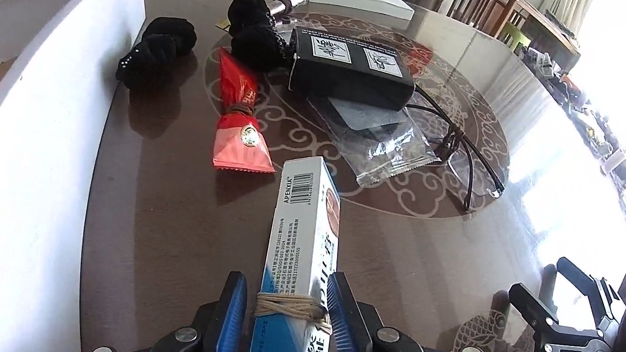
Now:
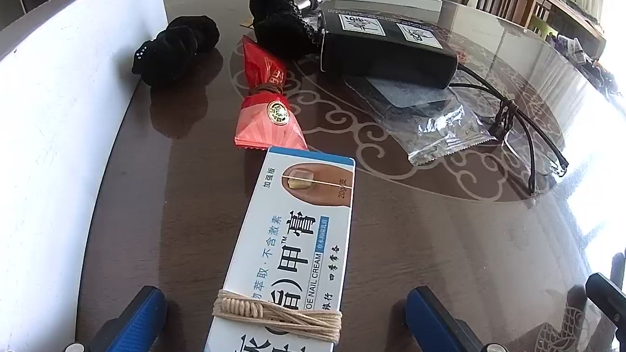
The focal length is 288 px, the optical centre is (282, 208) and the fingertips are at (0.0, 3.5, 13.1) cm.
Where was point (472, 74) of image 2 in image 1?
[427, 97]
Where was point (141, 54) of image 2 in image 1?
[125, 63]
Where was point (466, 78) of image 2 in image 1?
[421, 101]
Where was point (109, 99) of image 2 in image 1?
[94, 104]
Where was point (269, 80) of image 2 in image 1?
[242, 100]
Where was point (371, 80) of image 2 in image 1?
[333, 101]
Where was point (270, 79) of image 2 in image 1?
[243, 99]
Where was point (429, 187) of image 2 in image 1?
[371, 203]
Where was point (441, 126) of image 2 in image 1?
[389, 149]
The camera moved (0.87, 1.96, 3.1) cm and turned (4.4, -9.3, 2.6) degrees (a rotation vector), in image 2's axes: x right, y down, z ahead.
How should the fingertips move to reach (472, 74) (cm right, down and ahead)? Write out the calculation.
In image 1: (427, 97)
Lens distortion: too large to triangulate
Depth ≈ 18.7 cm
Right of the camera ≈ 16.3 cm
Down from the camera ≈ -11.5 cm
Offset = (right, down, depth) − fingertips = (16.3, -11.5, 18.7) − (0.0, 3.5, 13.1) = (16.3, -15.0, 5.6) cm
Between the fingers? no
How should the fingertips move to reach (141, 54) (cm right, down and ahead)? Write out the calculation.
In image 1: (125, 63)
Lens distortion: too large to triangulate
Depth ≈ 16.4 cm
Right of the camera ≈ -10.0 cm
Down from the camera ≈ -10.9 cm
Offset = (right, down, depth) − fingertips = (-10.0, -10.9, 16.4) − (0.0, 3.5, 13.1) = (-10.0, -14.4, 3.3) cm
Between the fingers? no
